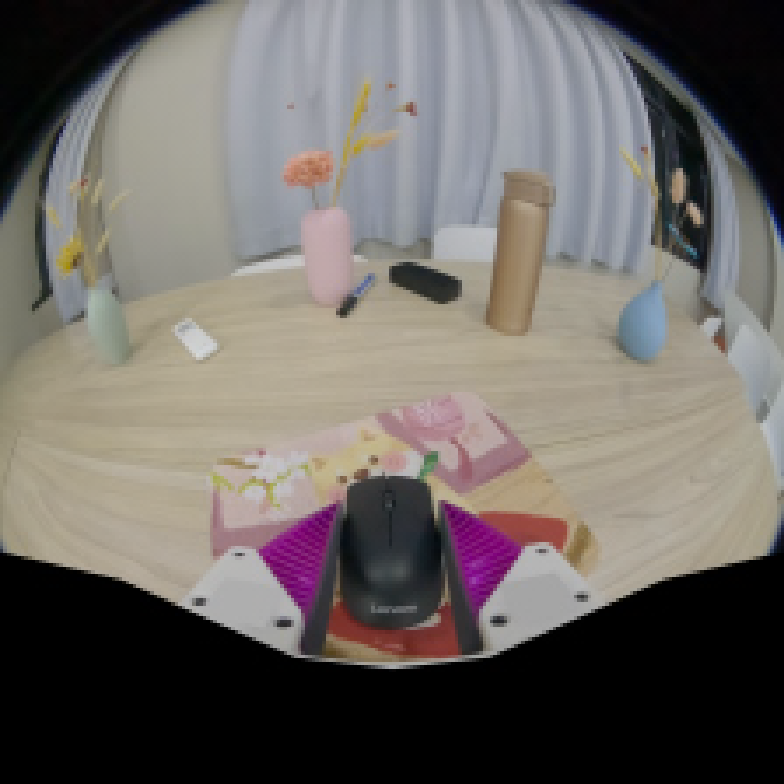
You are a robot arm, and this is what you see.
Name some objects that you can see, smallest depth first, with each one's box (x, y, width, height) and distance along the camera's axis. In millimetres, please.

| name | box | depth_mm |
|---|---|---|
| colorful mouse pad | [210, 392, 388, 270] | 242 |
| brown water bottle | [486, 172, 70, 164] | 270 |
| orange flower | [284, 150, 48, 39] | 280 |
| blue vase | [620, 280, 48, 80] | 315 |
| white remote control | [172, 318, 45, 42] | 364 |
| pink vase | [301, 206, 53, 102] | 373 |
| white chair | [430, 224, 67, 38] | 910 |

